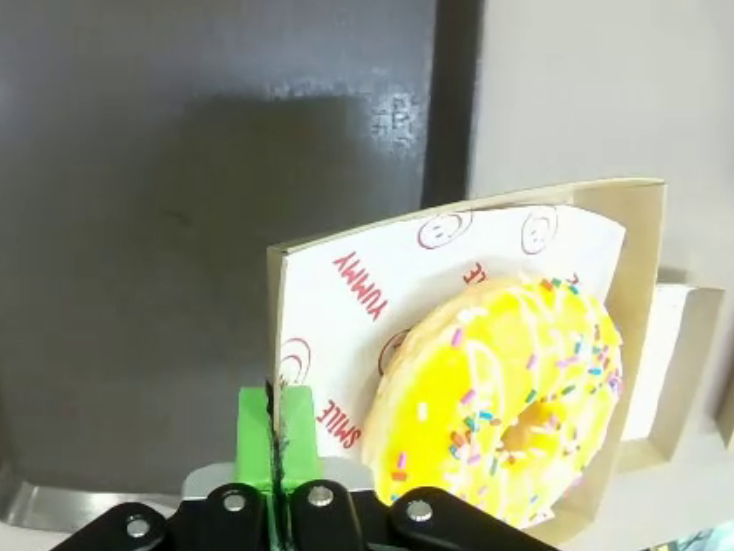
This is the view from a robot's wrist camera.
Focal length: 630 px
(1) How far apart are the box at x=436, y=241 and the yellow donut at x=454, y=386 in real space, point to point? Round it.
Solution: 4 cm
(2) Depth of point x=211, y=119 from the viewer? Round it.
Solution: 31 cm
(3) How far is point x=729, y=340 from me, looking through this camera? Round it.
Solution: 45 cm
(4) Camera distance of the box at x=436, y=241? Round it.
Solution: 16 cm
